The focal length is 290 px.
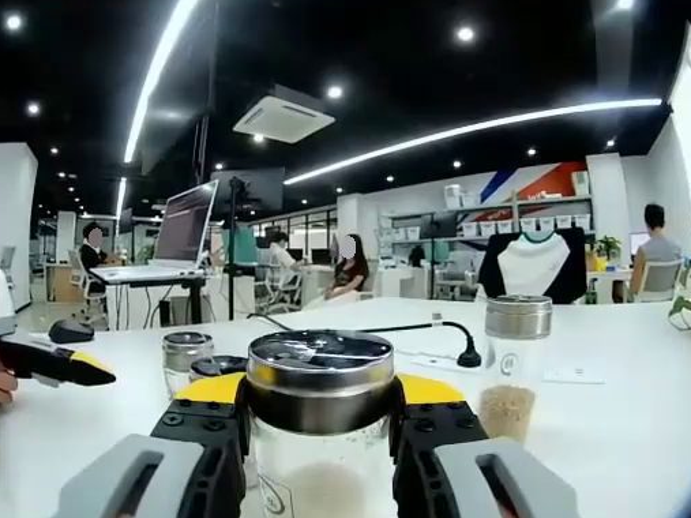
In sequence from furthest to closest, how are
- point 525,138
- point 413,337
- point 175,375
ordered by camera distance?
1. point 525,138
2. point 413,337
3. point 175,375

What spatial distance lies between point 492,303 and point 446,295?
14.038 feet

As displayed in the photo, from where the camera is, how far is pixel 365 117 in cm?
357.6

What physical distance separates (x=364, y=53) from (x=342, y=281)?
7.459ft

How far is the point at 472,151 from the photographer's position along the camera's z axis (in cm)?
456.5

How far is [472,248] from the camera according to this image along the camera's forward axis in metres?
4.73

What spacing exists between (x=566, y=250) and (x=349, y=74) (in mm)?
2791

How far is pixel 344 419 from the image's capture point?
80 mm

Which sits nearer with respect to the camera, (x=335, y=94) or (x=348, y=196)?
(x=335, y=94)

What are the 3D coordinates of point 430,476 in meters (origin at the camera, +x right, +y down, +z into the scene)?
(0.021, 0.051, 0.052)

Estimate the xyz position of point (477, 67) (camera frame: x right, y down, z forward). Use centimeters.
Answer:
(148.5, -202.8, 236.2)

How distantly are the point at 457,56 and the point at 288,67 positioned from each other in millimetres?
1753

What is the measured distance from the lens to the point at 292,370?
3.14 inches

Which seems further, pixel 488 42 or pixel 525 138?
pixel 525 138

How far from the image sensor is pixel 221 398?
79mm

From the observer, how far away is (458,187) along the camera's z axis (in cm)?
477.6

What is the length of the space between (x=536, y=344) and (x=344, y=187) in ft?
18.66

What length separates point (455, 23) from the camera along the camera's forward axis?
1772 millimetres

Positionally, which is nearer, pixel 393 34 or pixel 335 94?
pixel 393 34

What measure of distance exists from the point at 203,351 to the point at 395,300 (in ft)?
2.93

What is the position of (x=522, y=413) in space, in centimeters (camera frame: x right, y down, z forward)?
(13.0, 11.2, 15.7)

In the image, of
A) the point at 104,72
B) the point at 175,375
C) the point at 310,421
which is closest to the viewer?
the point at 310,421

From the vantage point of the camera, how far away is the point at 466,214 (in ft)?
15.85
